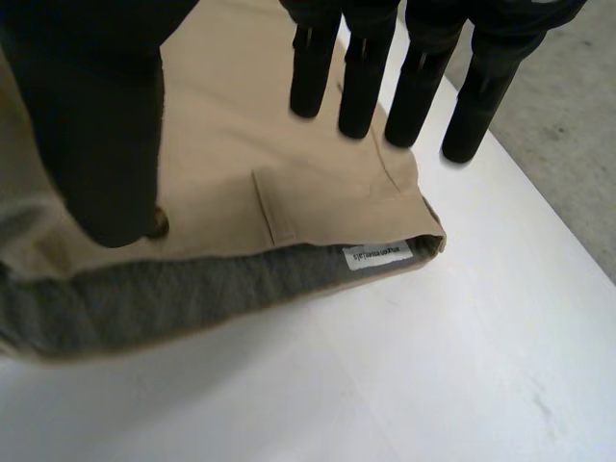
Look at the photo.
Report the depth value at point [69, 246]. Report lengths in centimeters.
17.4 cm

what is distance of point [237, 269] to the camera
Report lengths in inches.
8.5 in

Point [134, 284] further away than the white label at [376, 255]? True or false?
false

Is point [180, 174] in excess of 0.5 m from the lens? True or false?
false

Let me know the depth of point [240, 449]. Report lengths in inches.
6.7 in

